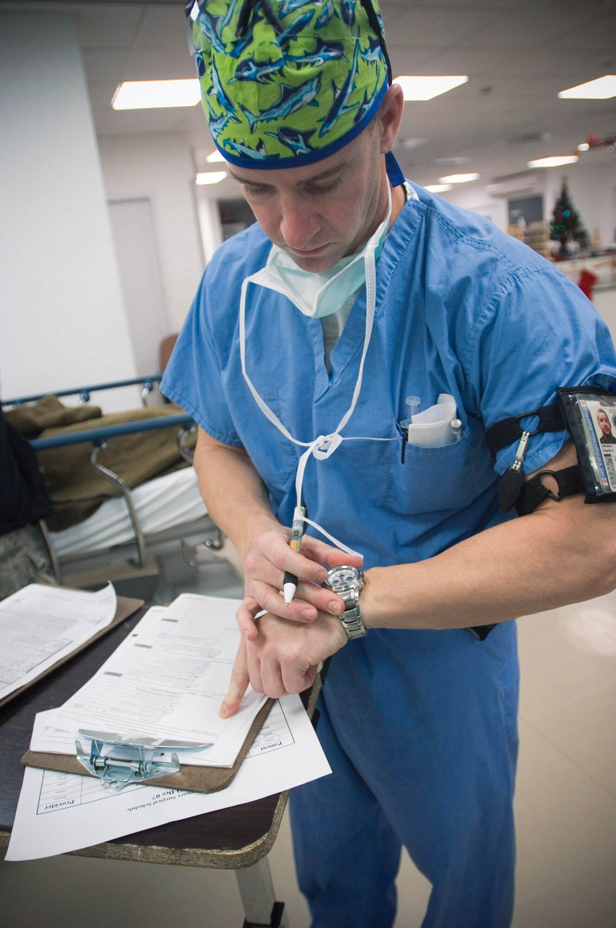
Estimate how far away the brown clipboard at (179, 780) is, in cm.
66.4
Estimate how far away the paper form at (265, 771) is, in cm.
64.4
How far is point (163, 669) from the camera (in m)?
0.802
